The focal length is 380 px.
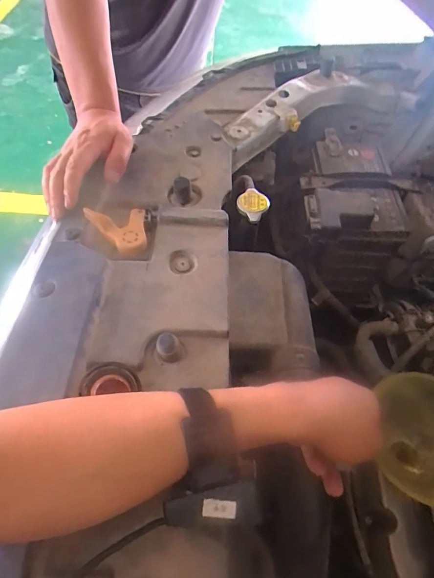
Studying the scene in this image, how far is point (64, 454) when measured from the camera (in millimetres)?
247

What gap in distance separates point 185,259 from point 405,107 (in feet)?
1.940

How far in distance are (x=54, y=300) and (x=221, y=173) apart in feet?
0.922

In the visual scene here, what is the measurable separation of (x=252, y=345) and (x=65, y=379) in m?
0.199

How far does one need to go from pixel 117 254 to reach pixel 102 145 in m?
0.149

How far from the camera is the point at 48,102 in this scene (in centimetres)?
225.2

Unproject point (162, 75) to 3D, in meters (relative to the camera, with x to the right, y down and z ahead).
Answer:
(-0.120, -0.466, 0.827)

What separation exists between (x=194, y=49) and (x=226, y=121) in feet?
1.028

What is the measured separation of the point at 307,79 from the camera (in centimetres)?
66.9

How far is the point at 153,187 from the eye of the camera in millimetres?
507

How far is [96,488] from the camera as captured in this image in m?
0.249

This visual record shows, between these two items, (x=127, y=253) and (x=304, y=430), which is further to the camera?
(x=127, y=253)

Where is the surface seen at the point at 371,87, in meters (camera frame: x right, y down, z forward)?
(0.294, -0.384, 0.719)

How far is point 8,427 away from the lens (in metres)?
0.247

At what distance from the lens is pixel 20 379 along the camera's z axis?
33.1cm

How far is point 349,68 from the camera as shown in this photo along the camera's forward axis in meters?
0.713

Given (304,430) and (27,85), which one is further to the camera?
(27,85)

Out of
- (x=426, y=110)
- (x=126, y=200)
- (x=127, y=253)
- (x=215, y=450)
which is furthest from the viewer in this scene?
(x=426, y=110)

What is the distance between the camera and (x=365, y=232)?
0.580m

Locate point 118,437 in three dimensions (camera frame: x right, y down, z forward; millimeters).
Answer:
(-67, 101, 257)

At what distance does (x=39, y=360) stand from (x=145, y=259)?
0.157 metres

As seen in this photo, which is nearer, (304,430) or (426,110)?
(304,430)

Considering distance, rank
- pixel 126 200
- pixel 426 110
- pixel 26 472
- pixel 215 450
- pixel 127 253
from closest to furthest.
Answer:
pixel 26 472
pixel 215 450
pixel 127 253
pixel 126 200
pixel 426 110
